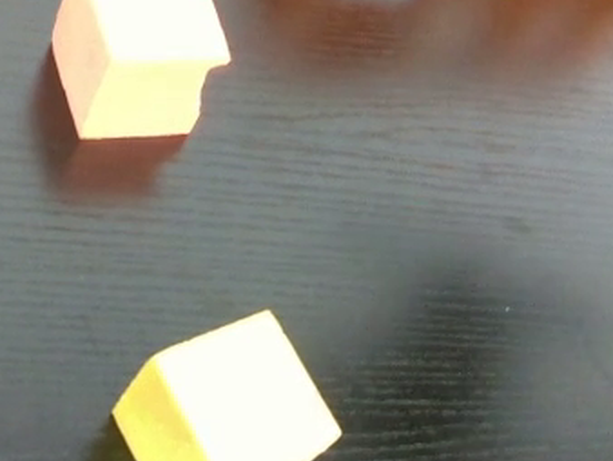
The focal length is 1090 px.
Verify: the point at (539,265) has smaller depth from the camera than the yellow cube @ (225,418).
no
